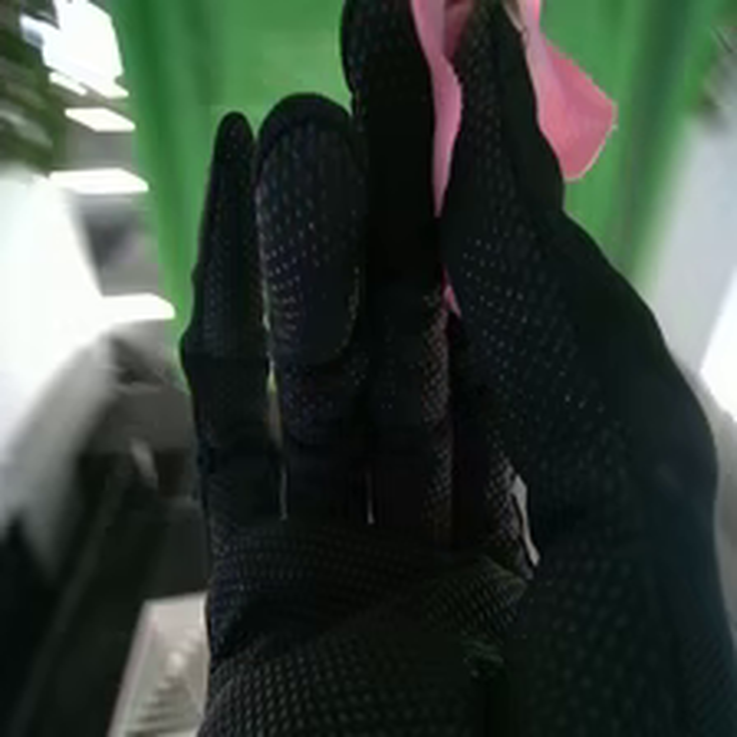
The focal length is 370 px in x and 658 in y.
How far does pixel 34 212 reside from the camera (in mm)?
2223

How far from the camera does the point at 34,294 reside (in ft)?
7.407

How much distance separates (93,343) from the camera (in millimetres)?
2764

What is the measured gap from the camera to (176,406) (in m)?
3.105

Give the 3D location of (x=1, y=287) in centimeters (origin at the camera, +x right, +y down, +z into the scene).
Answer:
(-205.5, -24.4, 205.2)

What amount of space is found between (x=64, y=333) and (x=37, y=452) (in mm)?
457

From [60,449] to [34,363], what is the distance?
0.396 m

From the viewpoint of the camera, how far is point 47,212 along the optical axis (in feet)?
7.580

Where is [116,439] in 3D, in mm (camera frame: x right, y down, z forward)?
(-2014, 325, 2913)

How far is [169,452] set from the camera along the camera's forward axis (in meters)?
2.958

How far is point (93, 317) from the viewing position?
108.42 inches

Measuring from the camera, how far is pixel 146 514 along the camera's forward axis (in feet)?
9.036
